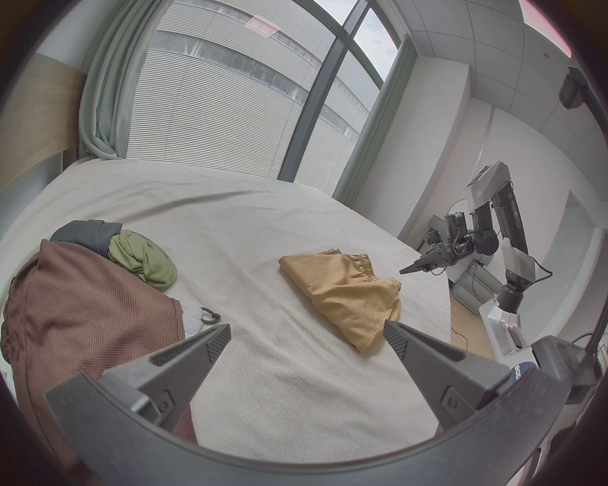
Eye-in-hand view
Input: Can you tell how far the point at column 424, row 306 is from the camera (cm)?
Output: approx. 43.4 centimeters
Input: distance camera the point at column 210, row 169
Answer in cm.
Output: approx. 92.5 centimeters
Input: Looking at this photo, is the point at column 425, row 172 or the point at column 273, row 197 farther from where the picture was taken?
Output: the point at column 425, row 172
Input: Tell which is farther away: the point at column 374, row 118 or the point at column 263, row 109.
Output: the point at column 374, row 118
